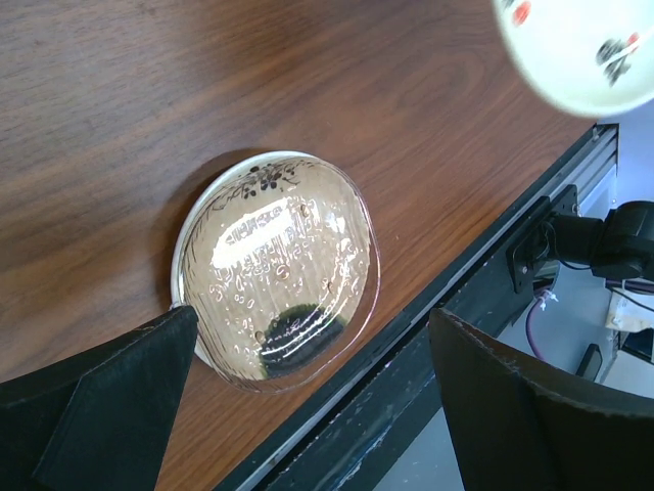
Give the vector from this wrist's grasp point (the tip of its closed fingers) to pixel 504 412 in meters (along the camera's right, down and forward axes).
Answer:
(0.046, 0.012, -0.061)

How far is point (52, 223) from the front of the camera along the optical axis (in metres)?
0.188

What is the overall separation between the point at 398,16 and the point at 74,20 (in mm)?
227

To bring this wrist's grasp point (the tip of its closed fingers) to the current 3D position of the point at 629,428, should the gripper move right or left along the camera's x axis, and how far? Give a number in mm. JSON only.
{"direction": "right", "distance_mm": 47}

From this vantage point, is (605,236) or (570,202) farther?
(570,202)

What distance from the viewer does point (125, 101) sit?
7.85 inches

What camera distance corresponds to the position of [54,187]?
0.611 feet

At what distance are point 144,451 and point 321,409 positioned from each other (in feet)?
0.815

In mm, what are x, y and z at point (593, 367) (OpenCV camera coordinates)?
(516, 236, 783)

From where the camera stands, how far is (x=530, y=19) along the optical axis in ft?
0.552

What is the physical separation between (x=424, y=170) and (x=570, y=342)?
0.546m

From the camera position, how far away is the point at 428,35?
0.337 meters

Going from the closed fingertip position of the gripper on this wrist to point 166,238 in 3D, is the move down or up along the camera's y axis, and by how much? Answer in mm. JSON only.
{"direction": "up", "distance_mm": 30}

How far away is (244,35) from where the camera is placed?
23.3 cm

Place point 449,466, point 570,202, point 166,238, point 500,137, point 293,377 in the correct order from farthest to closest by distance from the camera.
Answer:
1. point 570,202
2. point 449,466
3. point 500,137
4. point 293,377
5. point 166,238

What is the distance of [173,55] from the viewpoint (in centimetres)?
21.0

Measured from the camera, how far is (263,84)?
247 mm

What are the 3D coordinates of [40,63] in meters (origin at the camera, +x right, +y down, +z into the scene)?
(-0.130, -0.082, 0.175)

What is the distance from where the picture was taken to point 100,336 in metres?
0.211

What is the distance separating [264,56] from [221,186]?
3.57 inches

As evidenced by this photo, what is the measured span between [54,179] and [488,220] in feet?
1.365

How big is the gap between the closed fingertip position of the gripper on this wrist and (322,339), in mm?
144

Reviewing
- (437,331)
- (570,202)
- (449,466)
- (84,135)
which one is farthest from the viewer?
(570,202)

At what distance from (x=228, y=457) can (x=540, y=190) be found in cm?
49.5

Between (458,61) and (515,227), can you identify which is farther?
(515,227)

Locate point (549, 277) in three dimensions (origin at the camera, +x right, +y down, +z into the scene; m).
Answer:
(0.321, 0.043, 0.589)

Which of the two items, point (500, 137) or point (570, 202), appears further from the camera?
point (570, 202)
